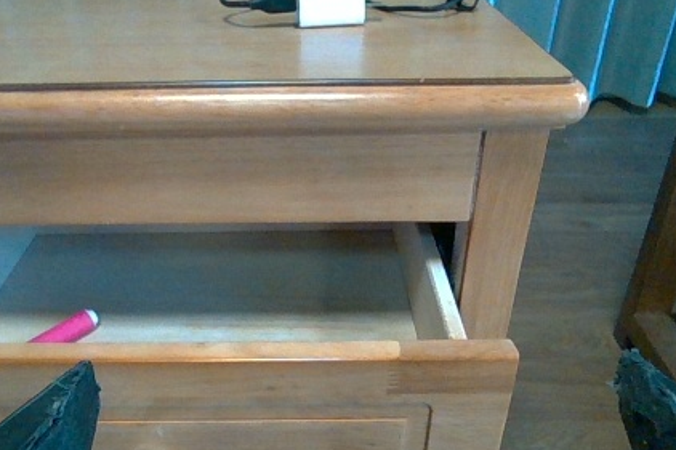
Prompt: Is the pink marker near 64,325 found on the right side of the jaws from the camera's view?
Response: Nope.

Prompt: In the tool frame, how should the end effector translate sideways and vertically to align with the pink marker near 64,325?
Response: 0.182 m left; 0.228 m down.

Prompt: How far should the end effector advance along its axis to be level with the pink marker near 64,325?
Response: 0.302 m forward.

